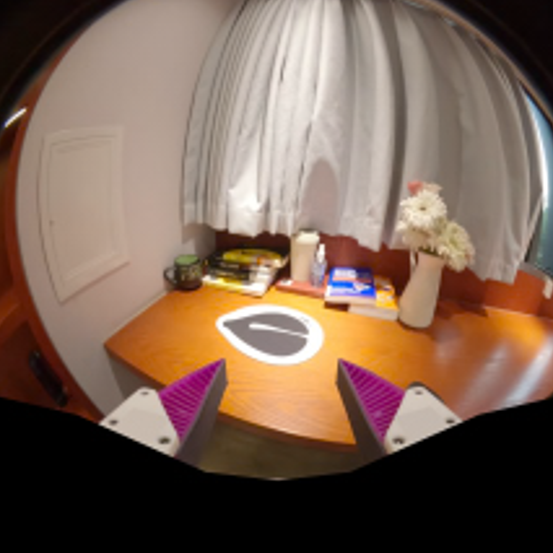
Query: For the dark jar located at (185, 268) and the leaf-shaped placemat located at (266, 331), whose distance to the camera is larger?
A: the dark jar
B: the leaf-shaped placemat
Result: A
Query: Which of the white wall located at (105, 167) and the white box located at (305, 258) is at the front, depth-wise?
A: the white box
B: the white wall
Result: B
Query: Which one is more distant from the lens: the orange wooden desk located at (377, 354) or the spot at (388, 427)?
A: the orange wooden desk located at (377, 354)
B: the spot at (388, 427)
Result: A
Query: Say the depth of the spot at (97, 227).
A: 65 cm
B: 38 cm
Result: B
